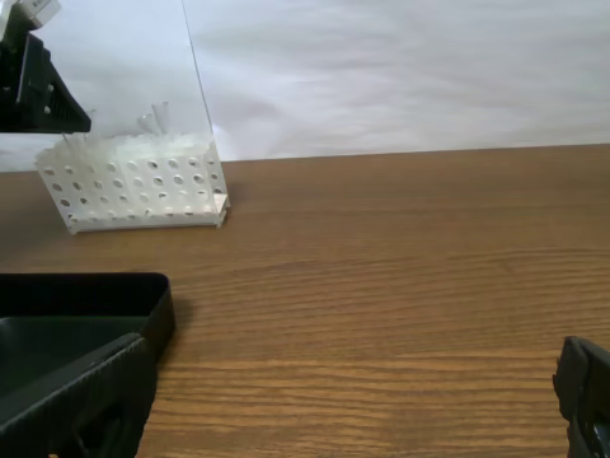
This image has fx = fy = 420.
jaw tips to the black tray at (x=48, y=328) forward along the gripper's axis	7.5 inches
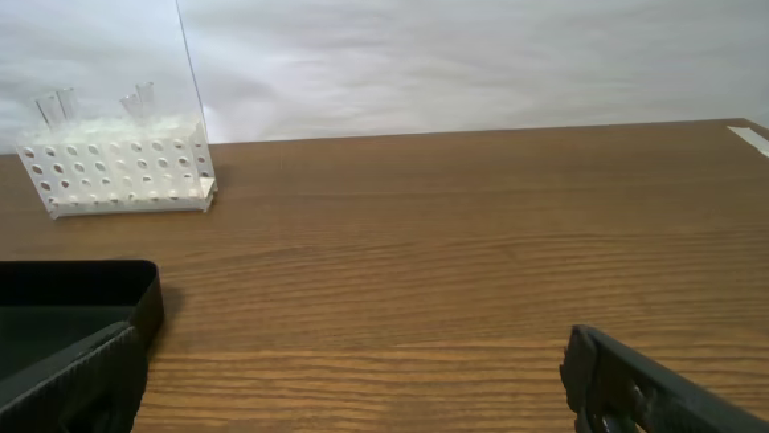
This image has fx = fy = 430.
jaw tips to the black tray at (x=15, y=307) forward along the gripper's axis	7.8 inches
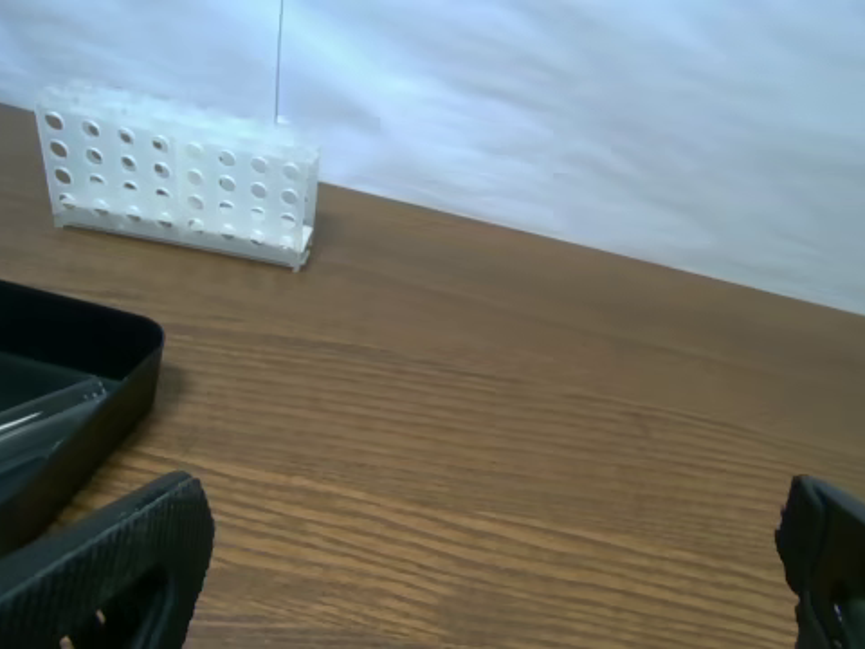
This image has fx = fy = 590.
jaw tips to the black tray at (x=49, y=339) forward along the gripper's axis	7.8 inches
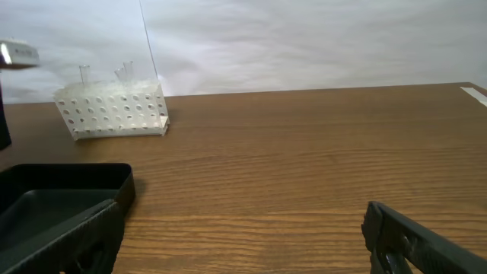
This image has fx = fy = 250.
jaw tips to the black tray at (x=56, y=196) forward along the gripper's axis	7.5 inches
